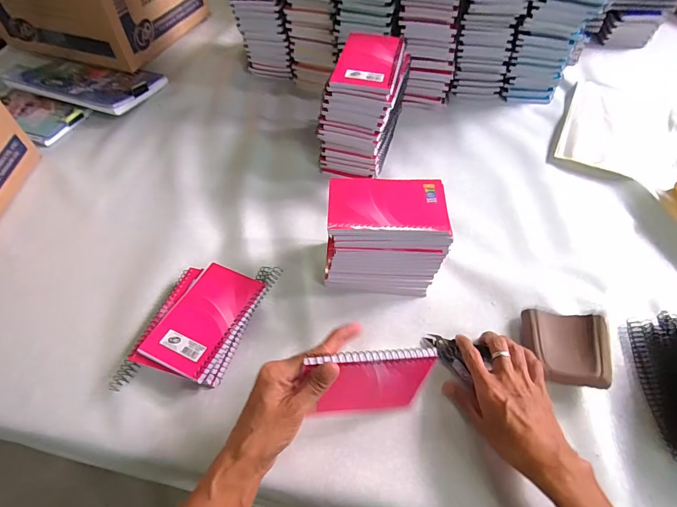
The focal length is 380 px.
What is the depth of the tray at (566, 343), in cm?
42.3
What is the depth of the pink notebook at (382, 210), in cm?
42.6
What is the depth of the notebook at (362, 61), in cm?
52.4
